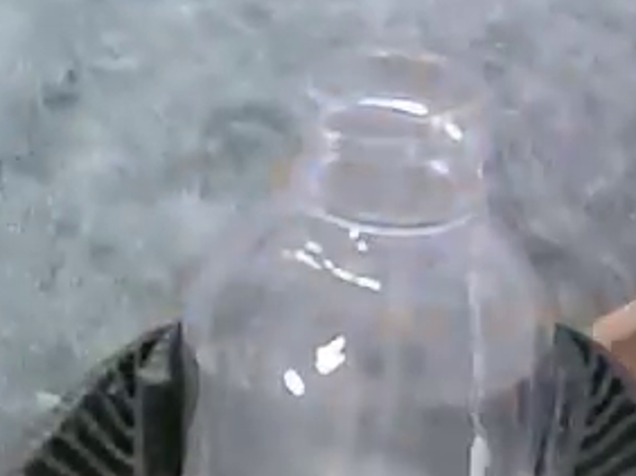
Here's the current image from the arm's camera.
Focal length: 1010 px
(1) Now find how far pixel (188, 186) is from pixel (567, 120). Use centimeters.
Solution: roughly 10.0 centimetres
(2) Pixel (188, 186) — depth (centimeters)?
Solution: roughly 25.0 centimetres
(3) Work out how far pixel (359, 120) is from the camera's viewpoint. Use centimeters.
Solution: roughly 25.8 centimetres
